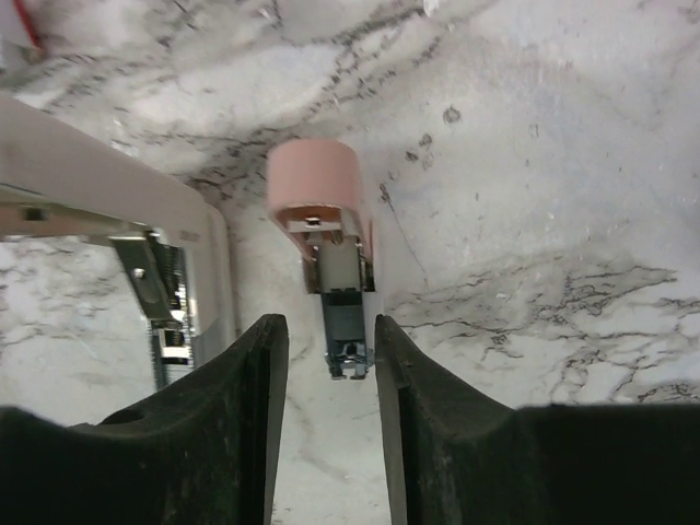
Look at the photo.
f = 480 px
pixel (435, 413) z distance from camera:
7 cm
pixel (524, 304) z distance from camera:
18 cm
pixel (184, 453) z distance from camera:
6 cm
